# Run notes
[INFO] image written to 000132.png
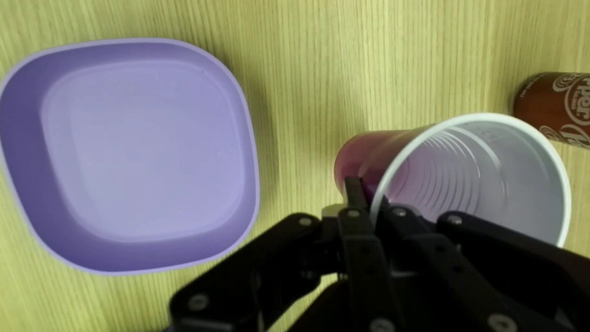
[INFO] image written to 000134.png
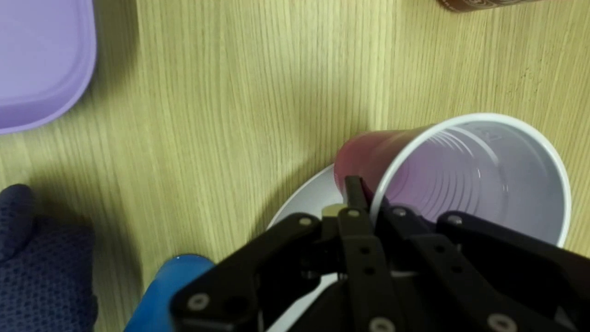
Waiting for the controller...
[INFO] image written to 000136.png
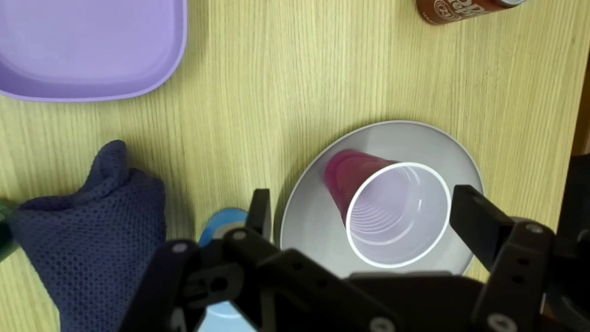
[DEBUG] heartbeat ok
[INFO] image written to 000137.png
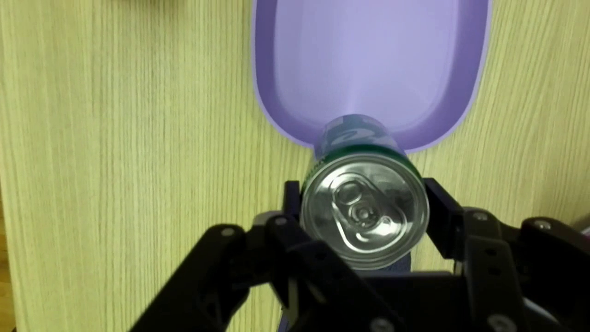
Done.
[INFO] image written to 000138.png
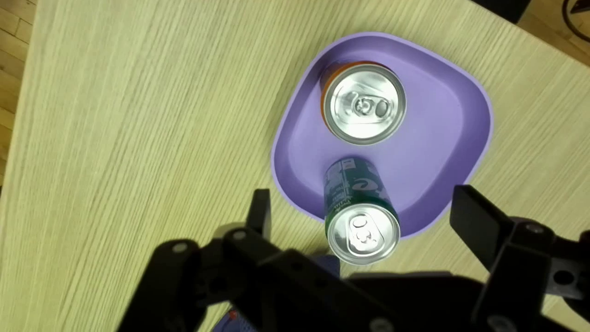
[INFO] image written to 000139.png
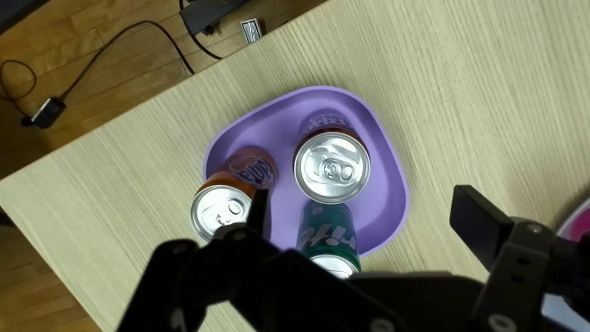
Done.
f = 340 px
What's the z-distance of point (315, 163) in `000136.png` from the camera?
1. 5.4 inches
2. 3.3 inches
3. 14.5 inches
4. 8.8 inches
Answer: 3
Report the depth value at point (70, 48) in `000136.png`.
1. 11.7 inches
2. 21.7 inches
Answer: 1
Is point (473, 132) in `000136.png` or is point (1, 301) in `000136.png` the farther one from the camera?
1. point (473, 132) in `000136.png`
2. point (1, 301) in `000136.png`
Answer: 1
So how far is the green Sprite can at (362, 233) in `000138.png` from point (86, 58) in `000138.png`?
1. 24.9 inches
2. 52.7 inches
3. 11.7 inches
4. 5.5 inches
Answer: 3
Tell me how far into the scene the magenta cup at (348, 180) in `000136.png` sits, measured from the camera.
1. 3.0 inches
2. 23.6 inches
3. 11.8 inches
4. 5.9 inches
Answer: 3
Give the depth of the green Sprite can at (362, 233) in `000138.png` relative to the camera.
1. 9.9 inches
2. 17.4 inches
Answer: 1
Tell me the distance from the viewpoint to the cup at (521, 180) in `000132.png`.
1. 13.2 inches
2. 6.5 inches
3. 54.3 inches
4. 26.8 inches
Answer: 2
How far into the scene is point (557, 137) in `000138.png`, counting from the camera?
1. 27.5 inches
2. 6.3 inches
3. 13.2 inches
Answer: 3
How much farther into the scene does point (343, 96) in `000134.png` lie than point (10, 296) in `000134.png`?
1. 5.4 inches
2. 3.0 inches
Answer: 2
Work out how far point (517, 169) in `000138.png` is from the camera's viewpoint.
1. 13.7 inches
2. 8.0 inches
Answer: 1
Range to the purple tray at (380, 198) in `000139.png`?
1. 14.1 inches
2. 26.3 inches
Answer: 1
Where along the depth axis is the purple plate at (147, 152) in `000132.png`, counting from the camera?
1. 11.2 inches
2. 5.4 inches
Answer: 1
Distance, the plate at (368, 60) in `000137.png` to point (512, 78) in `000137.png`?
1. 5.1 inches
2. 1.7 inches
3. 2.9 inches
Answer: 1
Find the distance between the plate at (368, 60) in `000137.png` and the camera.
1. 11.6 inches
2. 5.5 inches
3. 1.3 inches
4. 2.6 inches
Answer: 1
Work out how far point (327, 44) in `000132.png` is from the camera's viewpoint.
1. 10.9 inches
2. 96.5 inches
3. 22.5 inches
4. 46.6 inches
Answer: 1
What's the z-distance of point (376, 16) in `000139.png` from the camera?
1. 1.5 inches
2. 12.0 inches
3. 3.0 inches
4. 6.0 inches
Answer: 2
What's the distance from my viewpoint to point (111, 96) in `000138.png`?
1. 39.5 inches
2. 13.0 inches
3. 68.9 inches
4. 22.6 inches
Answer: 2
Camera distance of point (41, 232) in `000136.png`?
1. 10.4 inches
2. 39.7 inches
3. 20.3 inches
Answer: 1
